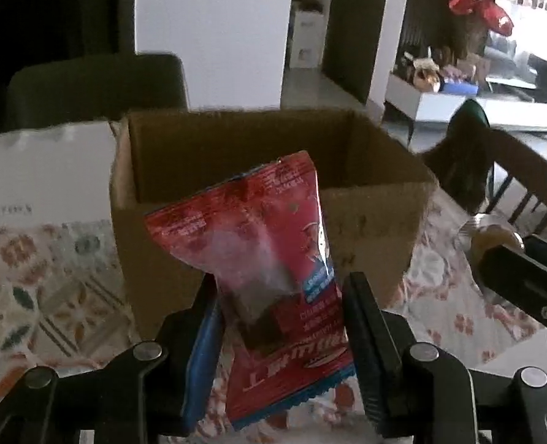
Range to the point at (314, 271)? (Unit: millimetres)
That's 110 mm.

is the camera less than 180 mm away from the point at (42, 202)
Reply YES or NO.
NO

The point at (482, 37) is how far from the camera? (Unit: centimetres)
I'd say 220 cm.

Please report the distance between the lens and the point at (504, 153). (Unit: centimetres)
I'd estimate 60 cm.

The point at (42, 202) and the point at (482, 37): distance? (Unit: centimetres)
Roughly 286 cm in a straight line.

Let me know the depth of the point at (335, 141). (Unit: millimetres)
Maybe 377 mm.

